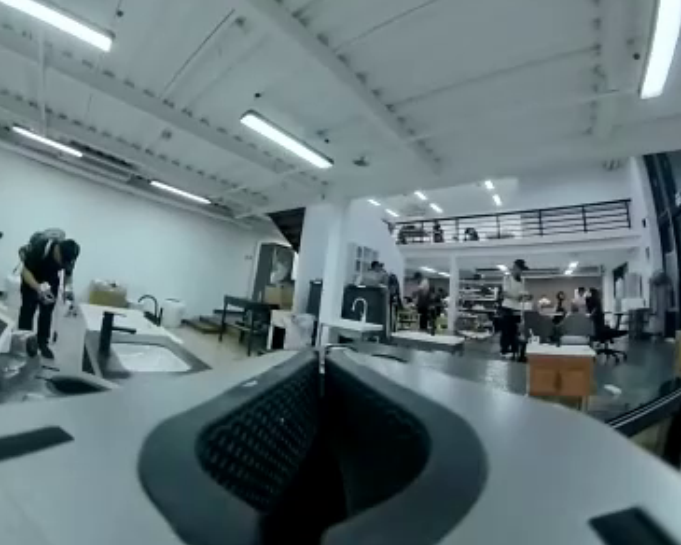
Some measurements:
dist the surface at 183,254 to the surface at 204,19 - 15.4 feet
the surface at 107,167 depth value - 13.4 feet
Euclidean the surface at 107,167–the surface at 521,68 - 20.8 feet
the surface at 228,176 camera depth - 15.5 feet
farther target (the surface at 521,68, the surface at 183,254) - The surface at 183,254
